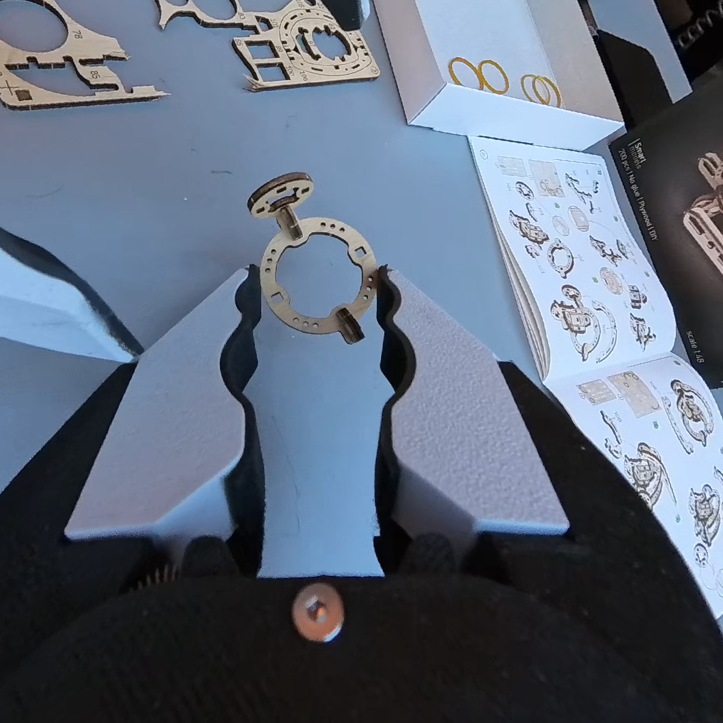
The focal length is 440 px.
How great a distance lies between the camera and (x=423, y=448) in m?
0.078

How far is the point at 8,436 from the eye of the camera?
12.4 centimetres

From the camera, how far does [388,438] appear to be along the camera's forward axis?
79mm

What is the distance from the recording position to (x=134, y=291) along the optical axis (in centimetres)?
14.8

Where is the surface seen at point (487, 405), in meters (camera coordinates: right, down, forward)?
(0.023, 0.007, 0.087)

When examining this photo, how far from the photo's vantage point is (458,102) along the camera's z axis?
225 mm

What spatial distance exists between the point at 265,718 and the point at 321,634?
11mm

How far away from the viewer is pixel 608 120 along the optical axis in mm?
287

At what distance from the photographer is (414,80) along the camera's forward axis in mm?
224

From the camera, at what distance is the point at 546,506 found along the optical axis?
2.80 inches

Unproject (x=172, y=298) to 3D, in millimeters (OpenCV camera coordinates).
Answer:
(-70, -24, 155)

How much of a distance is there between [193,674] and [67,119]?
18.0 centimetres

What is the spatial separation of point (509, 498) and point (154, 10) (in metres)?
0.230

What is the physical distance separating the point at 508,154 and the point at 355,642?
0.295 meters

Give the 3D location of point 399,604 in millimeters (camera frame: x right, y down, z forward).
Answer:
(4, 27, 55)

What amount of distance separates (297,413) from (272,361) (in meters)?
0.023

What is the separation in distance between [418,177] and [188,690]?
235mm

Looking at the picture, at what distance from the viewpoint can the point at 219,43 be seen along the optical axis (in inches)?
7.16
